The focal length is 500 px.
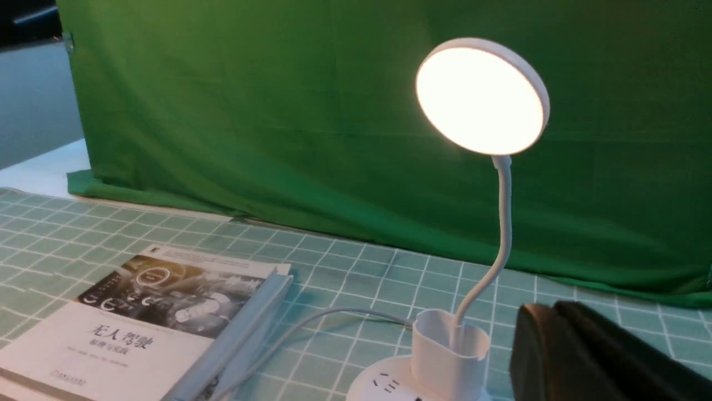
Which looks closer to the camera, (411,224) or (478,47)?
(478,47)

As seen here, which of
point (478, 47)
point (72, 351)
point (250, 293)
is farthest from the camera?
point (250, 293)

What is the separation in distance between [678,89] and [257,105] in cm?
53.3

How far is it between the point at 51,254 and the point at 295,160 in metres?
0.36

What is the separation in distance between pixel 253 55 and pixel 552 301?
1.691 ft

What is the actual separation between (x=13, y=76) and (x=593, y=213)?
1.53m

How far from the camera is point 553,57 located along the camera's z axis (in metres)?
0.57

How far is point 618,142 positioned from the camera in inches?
22.91

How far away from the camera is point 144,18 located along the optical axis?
75.4 cm

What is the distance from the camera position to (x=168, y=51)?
2.500 feet

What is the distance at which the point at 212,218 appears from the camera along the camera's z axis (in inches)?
32.17

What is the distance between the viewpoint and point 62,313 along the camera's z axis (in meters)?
0.53

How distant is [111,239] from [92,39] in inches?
13.23

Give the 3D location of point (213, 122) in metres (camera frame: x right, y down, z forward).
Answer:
(-0.237, -0.136, 0.785)

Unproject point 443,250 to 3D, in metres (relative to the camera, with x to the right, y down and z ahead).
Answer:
(0.108, 0.058, 0.715)

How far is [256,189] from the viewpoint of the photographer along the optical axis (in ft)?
2.60

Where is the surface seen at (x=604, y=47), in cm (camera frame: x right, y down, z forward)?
(25.7, -17.5, 54.7)

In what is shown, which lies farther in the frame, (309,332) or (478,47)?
(309,332)

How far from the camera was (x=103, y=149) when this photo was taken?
88.9 centimetres

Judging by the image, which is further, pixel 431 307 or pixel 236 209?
pixel 236 209

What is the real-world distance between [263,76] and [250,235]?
0.781ft

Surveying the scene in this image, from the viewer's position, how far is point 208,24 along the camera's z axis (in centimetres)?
71.6

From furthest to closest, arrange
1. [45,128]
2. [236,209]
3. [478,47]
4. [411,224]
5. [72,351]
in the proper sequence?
1. [45,128]
2. [236,209]
3. [411,224]
4. [72,351]
5. [478,47]
